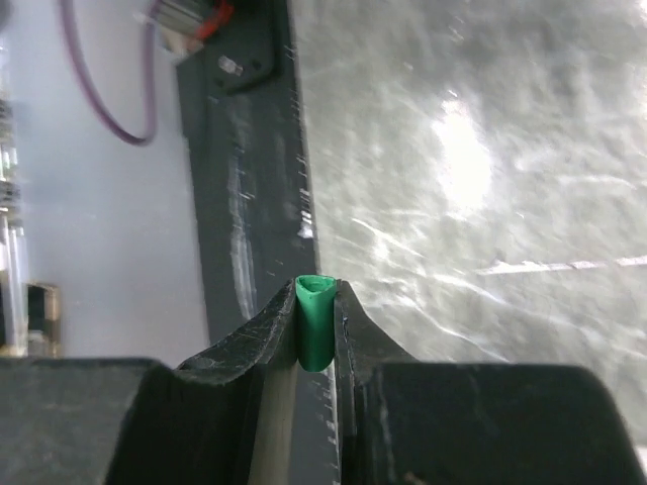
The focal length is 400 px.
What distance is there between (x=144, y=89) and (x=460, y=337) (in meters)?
0.357

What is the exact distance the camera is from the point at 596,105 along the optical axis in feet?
0.606

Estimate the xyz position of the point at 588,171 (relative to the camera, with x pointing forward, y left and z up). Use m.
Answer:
(0.187, -0.123, 0.033)

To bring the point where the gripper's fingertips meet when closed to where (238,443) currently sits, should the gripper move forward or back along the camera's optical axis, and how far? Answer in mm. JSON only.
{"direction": "back", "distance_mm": 90}

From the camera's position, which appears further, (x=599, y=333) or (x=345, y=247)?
(x=345, y=247)

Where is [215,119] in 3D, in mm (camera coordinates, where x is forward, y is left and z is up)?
(324, 94, 98)

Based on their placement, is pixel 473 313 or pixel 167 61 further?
pixel 167 61

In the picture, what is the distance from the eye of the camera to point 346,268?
26.4cm

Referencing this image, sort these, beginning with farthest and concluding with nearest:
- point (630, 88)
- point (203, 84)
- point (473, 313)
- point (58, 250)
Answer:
point (58, 250)
point (203, 84)
point (473, 313)
point (630, 88)

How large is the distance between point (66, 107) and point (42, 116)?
67mm

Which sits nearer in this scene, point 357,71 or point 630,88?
point 630,88

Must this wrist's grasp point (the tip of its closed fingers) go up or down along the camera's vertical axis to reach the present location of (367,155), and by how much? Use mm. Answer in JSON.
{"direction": "up", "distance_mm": 72}

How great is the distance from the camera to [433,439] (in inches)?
1.17

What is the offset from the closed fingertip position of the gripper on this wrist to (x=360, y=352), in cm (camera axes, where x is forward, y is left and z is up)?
(-6.8, -1.1, -0.4)

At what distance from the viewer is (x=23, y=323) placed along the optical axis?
54.7 cm

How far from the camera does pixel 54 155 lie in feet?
1.616

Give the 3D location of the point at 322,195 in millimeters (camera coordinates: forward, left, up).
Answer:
(272, 5, 31)

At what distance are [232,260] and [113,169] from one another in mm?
199

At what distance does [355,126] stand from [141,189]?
0.240 m

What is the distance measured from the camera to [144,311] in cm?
39.1

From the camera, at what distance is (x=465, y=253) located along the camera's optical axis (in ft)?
0.724

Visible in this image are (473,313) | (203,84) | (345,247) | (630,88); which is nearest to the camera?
(630,88)

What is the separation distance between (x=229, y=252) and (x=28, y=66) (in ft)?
1.496

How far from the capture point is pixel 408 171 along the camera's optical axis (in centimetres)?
23.7

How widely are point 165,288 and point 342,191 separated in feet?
0.680

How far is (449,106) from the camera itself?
22.3 cm

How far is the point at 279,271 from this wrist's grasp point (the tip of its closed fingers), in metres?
0.148
